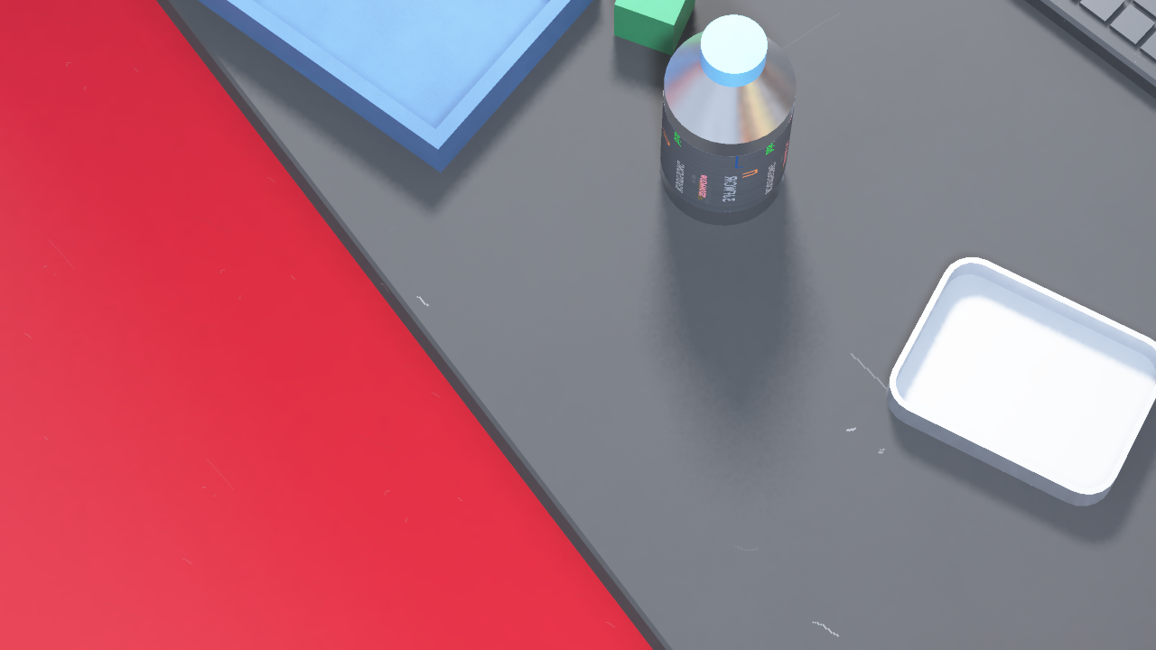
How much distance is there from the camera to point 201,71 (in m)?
2.414

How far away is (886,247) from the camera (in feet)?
4.489

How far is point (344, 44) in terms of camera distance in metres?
1.410

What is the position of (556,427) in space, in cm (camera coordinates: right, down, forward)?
(-1.0, 4.9, 133.3)

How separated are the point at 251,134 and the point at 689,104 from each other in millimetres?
1152

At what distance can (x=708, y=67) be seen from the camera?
4.156 feet

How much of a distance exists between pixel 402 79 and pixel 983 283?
0.998ft

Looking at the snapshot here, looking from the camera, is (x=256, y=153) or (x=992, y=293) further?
(x=256, y=153)

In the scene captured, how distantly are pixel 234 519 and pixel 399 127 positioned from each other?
36.97 inches

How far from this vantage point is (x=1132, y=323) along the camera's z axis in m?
1.352

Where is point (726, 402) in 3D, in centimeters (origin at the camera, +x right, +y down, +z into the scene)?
(7.1, 3.7, 133.8)

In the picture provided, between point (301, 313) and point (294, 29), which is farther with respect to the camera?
point (301, 313)

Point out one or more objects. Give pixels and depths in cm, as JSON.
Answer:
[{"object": "tray", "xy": [1025, 381], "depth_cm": 133.8}]

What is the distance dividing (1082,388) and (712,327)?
0.584 ft

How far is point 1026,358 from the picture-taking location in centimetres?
134.2

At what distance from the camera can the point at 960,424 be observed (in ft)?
4.361

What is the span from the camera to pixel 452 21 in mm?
1414

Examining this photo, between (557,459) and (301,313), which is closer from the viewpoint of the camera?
(557,459)
